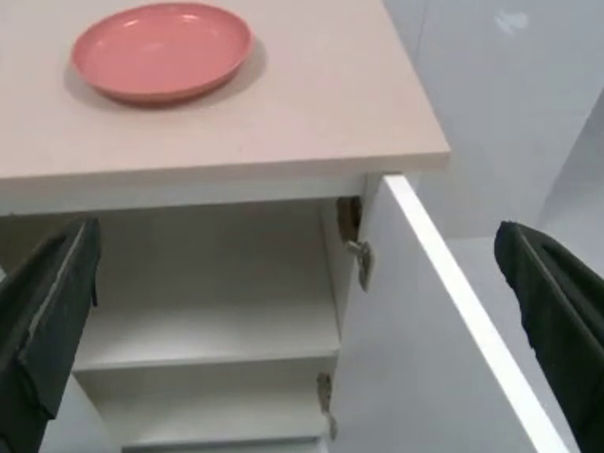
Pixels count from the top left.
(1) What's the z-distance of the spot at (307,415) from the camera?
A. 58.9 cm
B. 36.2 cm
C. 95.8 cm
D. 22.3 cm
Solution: C.
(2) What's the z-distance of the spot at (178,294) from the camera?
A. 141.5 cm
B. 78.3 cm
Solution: B.
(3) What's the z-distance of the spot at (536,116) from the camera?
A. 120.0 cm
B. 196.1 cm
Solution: A.
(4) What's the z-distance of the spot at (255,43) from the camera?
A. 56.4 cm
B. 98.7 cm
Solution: A.
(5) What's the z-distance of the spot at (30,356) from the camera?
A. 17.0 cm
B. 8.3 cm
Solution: B.
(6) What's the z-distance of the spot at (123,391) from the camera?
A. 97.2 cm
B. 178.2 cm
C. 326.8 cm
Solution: A.
